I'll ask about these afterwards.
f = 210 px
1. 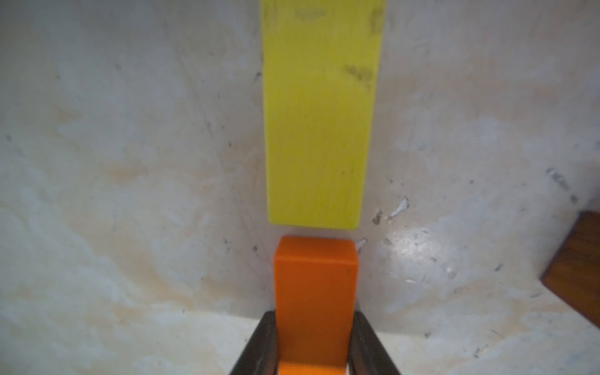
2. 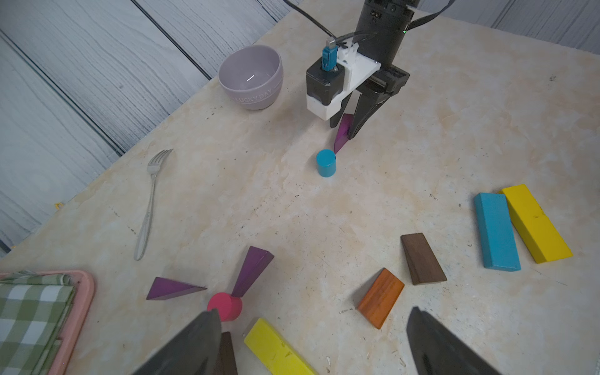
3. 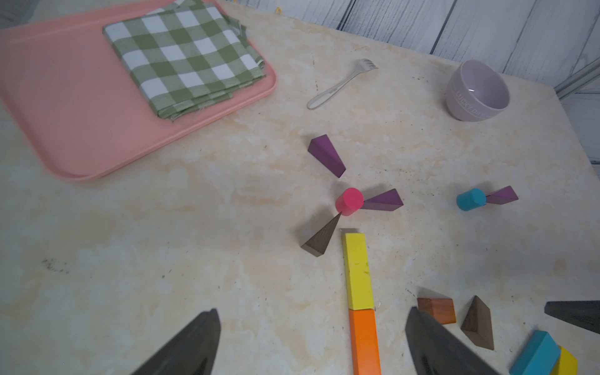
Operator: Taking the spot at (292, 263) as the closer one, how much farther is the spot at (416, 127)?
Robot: 136 mm behind.
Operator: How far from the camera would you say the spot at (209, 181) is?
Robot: 273 mm.
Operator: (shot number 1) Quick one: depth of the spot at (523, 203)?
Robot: The spot at (523, 203) sits about 68 mm away.
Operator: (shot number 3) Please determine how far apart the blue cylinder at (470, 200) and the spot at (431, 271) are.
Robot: approx 130 mm
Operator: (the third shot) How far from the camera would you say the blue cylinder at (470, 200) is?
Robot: About 339 mm from the camera.
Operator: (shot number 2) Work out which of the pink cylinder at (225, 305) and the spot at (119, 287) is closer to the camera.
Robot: Should be the pink cylinder at (225, 305).
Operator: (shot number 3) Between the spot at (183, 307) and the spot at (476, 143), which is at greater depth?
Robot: The more distant is the spot at (476, 143).
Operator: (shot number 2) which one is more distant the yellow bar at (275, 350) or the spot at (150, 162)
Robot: It would be the spot at (150, 162).
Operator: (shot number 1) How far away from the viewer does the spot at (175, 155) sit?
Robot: I'd estimate 72 mm.
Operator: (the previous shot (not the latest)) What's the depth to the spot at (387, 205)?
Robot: Its depth is about 293 mm.
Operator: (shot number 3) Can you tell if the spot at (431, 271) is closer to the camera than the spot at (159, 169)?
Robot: no
